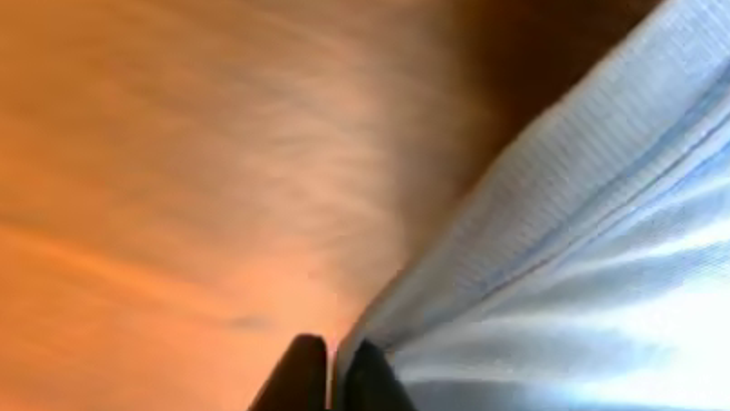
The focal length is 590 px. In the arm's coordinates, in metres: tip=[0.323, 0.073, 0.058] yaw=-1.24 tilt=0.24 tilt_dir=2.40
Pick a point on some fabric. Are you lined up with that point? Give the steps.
Fabric: pixel (645, 326)
Going straight down, the gripper lands at: (393, 148)
Gap right in the picture ≈ 0.072 m
Gap up in the picture ≈ -0.043 m
Picture right, in the arm's axes = (cos(yaw), sin(yaw)) = (cos(-1.24), sin(-1.24)) = (0.325, -0.946)
Picture up, in the arm's axes = (-sin(yaw), cos(yaw)) = (0.946, 0.325)
Move = gap right * picture right + gap up * picture up = 0.072 * (0.325, -0.946) + (-0.043) * (0.946, 0.325) = (-0.017, -0.082) m
Target = tip + move = (0.323, 0.073) + (-0.017, -0.082) = (0.306, -0.009) m
Length of the move = sqrt((-0.017)^2 + (-0.082)^2) = 0.084 m
Lined up (within 0.02 m)? 0.084 >= 0.02, so no
